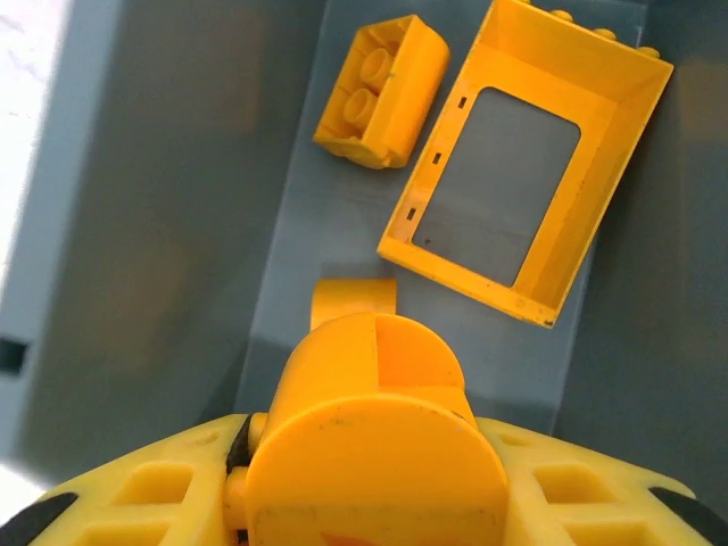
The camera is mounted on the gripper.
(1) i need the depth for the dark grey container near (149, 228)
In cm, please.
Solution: 10.2 cm
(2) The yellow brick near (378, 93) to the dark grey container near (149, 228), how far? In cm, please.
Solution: 9.9 cm
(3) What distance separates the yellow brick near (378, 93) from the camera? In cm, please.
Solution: 16.3 cm
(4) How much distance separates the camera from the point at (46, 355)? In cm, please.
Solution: 7.9 cm
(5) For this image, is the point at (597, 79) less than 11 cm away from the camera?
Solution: No
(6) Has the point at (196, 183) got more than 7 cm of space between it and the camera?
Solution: Yes
